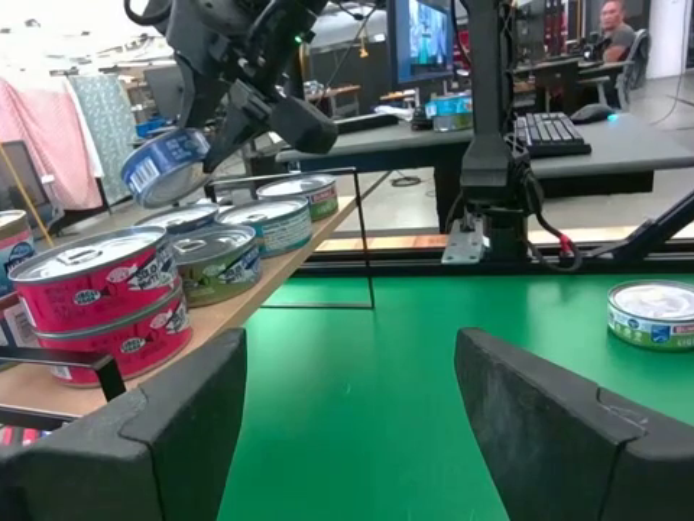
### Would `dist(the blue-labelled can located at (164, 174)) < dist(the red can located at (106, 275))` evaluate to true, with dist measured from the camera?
no

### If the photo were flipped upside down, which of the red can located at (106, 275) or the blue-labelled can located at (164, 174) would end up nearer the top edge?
the red can

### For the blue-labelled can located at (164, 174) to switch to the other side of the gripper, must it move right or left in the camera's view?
right

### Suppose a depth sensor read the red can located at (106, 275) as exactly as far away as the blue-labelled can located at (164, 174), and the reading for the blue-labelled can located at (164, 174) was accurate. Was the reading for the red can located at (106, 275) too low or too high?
too high

